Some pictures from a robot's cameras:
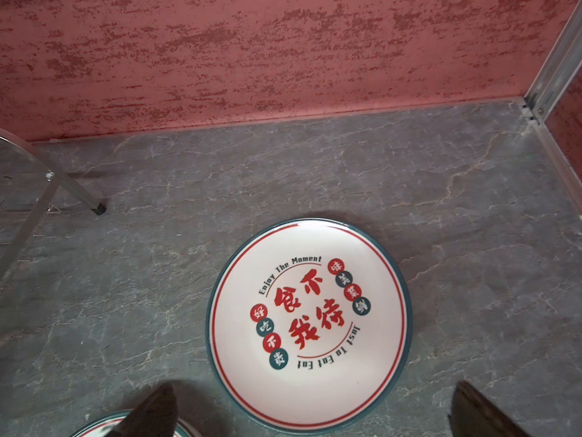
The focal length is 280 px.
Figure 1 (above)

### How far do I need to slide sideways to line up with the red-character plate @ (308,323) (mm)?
2mm right

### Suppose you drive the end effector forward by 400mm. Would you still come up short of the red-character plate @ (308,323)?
no

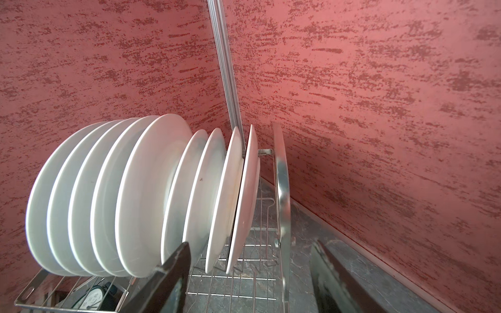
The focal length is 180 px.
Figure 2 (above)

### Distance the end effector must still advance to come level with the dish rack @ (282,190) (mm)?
85mm

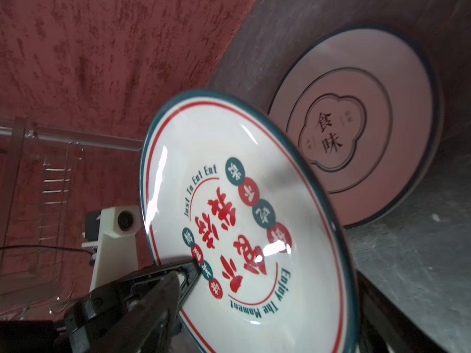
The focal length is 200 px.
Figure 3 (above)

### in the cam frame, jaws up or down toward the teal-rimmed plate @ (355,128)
up

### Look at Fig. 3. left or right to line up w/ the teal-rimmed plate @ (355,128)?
right

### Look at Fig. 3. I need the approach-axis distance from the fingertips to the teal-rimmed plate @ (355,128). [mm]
136mm

